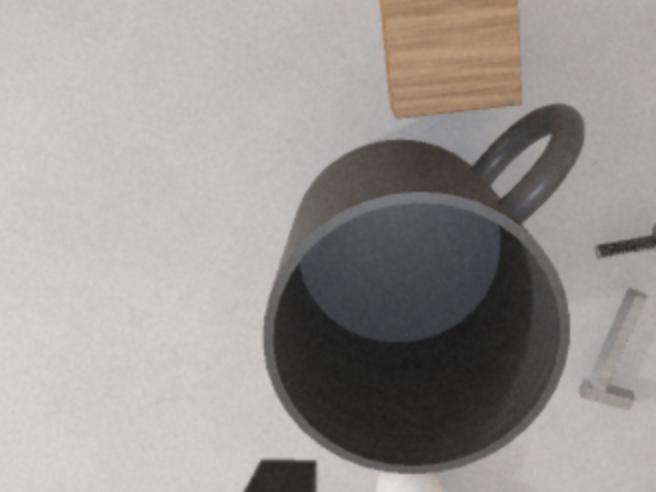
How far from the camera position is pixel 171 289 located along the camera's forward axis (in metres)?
0.306

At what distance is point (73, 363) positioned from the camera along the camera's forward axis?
318mm

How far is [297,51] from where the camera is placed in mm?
276

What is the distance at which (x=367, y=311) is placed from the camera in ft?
0.987

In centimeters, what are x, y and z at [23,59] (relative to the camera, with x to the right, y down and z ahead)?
(-11.5, -7.1, 28.1)

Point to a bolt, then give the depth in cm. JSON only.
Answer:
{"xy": [645, 243], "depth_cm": 28.2}

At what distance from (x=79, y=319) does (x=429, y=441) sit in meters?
0.164

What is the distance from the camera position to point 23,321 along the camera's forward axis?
1.025 feet

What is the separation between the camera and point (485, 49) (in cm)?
23.1

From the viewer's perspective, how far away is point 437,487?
1.010ft

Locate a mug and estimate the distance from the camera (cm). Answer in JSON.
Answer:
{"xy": [423, 301], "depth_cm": 29.9}

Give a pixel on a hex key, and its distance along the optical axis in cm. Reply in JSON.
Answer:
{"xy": [613, 355], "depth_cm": 29.8}

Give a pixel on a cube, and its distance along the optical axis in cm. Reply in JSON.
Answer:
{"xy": [453, 43], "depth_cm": 23.1}

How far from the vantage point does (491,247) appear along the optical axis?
0.291 meters

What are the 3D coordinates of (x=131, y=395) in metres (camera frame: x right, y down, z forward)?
(-0.087, 0.066, 0.321)
